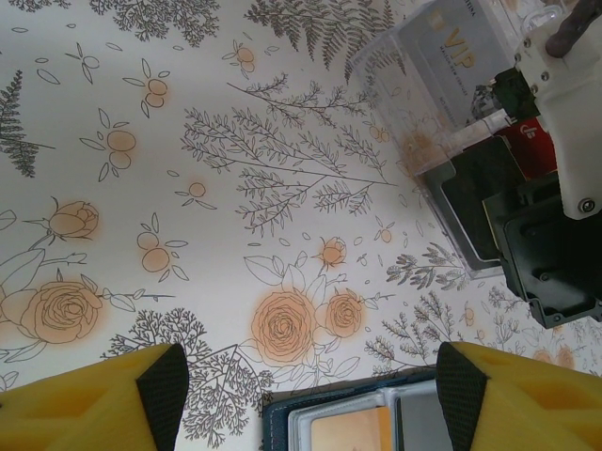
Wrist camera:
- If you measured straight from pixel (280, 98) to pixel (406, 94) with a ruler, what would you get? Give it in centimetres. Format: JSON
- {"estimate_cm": 12}
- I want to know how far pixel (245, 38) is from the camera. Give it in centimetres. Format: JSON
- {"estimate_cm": 23}
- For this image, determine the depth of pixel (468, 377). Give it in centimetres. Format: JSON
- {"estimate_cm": 8}
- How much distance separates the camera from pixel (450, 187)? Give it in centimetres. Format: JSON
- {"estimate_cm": 27}
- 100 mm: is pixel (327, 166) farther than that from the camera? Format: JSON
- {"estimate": true}
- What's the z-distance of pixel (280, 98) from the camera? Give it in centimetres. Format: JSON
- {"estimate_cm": 23}
